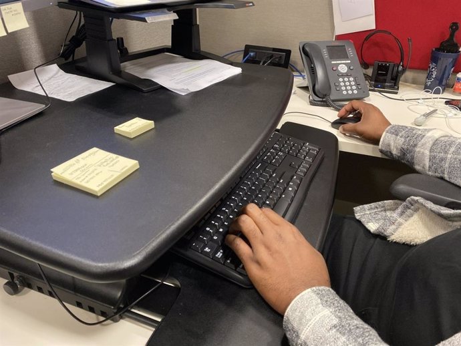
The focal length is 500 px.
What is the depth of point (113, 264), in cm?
67.1
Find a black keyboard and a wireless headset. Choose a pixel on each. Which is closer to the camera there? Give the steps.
Black keyboard: pixel (258, 188), depth ≈ 97.6 cm
Wireless headset: pixel (401, 49), depth ≈ 155.3 cm
Comparison: 97.6 < 155.3
Answer: black keyboard
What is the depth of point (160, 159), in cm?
84.4
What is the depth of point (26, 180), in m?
0.787
